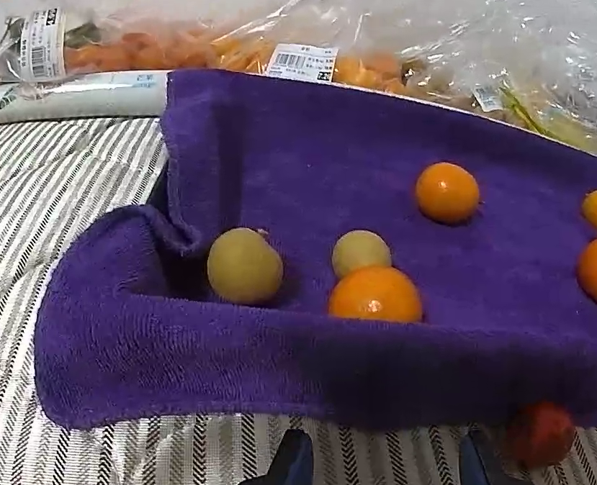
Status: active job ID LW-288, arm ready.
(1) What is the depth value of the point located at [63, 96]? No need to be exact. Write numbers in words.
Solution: Two hundred eighty millimetres
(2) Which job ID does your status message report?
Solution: LW-288
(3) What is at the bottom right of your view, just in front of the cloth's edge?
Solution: A round, dark red object
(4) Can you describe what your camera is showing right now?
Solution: A purple towel lies on a striped fabric surface with several round, fruit-like objects on and around it, and clear plastic packages sit behind it.
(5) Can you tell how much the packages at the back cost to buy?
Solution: No, I can't tell what they cost from this image.
